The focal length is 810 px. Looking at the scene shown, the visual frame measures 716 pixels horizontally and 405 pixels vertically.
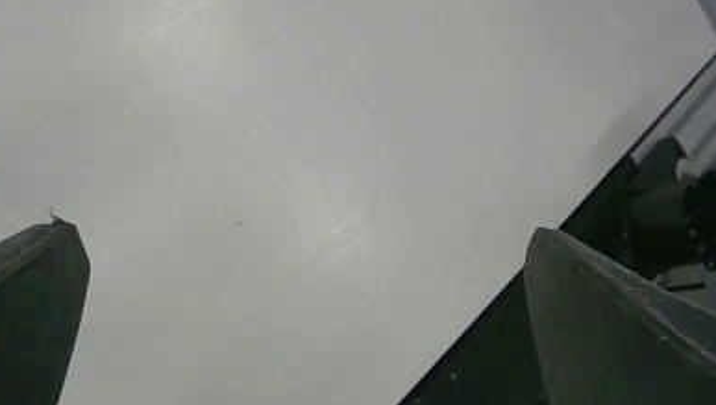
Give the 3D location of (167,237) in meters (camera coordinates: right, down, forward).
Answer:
(-0.102, 0.018, 0.425)

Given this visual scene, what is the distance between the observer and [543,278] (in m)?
0.138

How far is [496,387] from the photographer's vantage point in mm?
530

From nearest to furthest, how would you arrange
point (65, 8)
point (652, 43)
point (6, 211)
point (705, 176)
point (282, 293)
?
1. point (6, 211)
2. point (65, 8)
3. point (282, 293)
4. point (705, 176)
5. point (652, 43)

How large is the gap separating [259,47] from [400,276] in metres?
0.166

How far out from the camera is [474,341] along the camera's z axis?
528mm

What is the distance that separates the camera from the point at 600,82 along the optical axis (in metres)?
0.656

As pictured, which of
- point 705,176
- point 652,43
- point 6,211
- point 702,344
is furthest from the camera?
point 652,43

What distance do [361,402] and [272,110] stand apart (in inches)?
7.04

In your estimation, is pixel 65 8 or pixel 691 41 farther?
pixel 691 41

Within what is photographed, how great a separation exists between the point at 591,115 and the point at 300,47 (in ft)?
0.872

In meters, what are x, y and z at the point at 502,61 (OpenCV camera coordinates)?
(0.106, -0.105, 0.594)

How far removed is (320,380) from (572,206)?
252mm

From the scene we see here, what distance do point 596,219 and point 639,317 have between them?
0.534 meters

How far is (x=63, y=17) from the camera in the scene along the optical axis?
1.356ft

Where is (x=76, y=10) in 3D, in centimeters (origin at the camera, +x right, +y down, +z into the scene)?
(-15.1, -10.3, 41.9)

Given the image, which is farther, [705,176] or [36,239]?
[705,176]

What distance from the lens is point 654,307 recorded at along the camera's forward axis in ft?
0.337

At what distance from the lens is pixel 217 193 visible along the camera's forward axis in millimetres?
446

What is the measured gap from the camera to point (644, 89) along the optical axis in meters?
0.688

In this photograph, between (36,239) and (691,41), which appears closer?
(36,239)

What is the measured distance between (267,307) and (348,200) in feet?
0.284

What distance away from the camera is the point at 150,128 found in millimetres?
430
